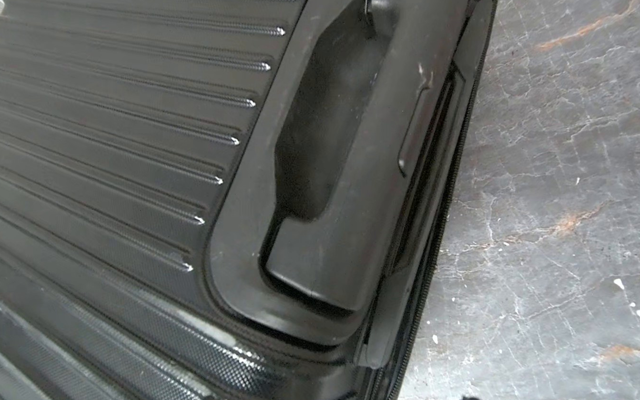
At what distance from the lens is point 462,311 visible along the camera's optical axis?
27.9 centimetres

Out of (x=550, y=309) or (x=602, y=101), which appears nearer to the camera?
(x=550, y=309)

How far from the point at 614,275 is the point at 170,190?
328mm

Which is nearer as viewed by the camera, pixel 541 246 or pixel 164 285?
pixel 164 285

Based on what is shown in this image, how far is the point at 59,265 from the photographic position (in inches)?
6.75

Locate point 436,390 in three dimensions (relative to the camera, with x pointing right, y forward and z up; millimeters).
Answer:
(105, 269, -160)

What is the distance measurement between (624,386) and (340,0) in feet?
1.05

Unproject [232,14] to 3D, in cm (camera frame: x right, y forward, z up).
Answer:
(-4.3, 17.3, 8.6)

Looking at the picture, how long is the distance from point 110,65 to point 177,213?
0.11 metres

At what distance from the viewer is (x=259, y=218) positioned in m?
0.13

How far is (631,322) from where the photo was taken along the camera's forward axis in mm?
228

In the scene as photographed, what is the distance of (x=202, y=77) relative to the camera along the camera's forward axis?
16.7 cm

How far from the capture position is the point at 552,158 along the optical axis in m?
0.28

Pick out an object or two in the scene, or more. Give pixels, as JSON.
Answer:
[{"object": "thin toothed track", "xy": [443, 218]}]

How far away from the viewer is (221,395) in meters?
0.12

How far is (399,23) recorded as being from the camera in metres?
0.15

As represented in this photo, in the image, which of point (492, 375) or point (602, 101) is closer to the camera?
point (492, 375)

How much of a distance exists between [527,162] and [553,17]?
14.6 centimetres
